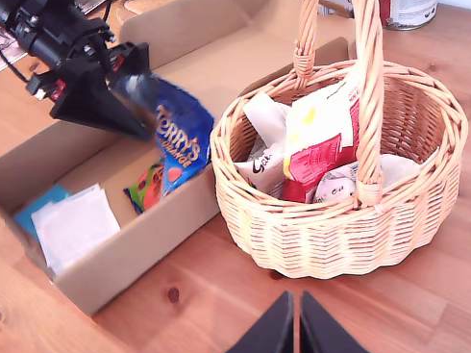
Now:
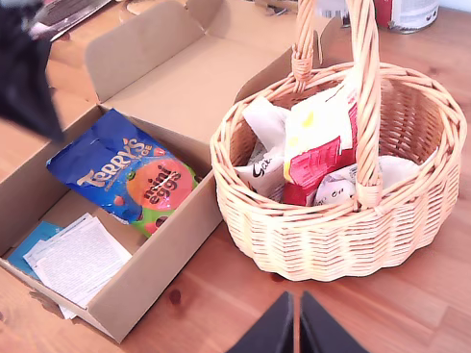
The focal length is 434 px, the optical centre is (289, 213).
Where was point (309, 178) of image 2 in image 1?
[308, 175]
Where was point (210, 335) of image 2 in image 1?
[209, 333]
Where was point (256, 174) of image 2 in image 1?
[255, 170]
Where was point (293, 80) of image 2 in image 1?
[295, 76]
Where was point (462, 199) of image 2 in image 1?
[462, 197]
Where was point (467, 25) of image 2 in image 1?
[466, 22]
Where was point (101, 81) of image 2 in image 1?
hidden
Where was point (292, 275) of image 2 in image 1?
[290, 272]
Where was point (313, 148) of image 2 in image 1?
[314, 145]
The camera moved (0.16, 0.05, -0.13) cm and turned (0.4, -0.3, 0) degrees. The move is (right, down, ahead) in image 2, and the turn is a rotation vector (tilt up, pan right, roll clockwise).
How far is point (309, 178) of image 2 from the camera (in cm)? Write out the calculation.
Same point in image 1: (308, 175)
Lens distortion: small
Corrected for the turn = (308, 175) rotated by (-0.4, 0.3, 0) degrees = (310, 178)
Parallax in x = 310 - 309 = 1 px, too small to triangulate
Estimated depth: about 35.8 cm
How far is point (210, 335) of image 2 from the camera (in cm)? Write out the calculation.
Same point in image 1: (209, 333)
Lens distortion: small
Corrected for the turn = (209, 333) rotated by (-0.4, 0.3, 0) degrees = (211, 336)
Parallax in x = 211 - 210 = 1 px, too small to triangulate
Estimated depth: about 39.5 cm
